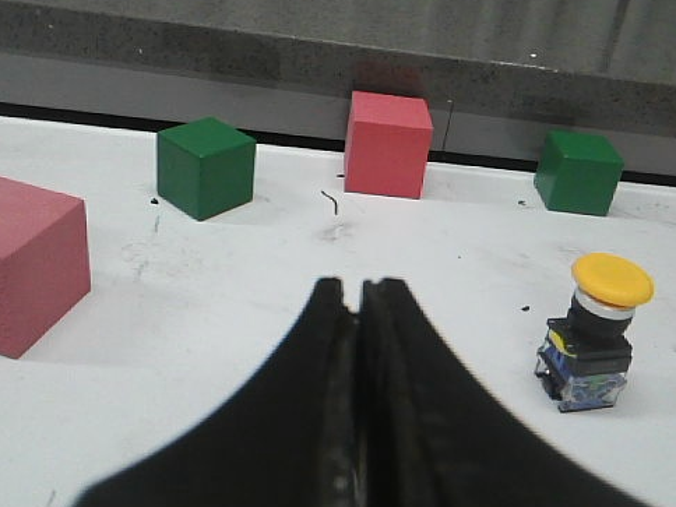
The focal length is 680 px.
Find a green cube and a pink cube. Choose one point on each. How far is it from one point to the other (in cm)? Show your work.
Green cube: at (204, 157), depth ≈ 44.1 cm
Pink cube: at (6, 268), depth ≈ 30.9 cm
Gap across the image ≈ 7.8 cm
Depth gap = 44.1 - 30.9 = 13.2 cm
Distance = √(gap across the image² + depth gap²) = √(7.8² + 13.2²) = 15.3 cm
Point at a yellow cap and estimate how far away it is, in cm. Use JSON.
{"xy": [613, 280], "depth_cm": 32.8}
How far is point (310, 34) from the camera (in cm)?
55.1
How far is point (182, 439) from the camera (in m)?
0.070
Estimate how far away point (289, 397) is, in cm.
8.0
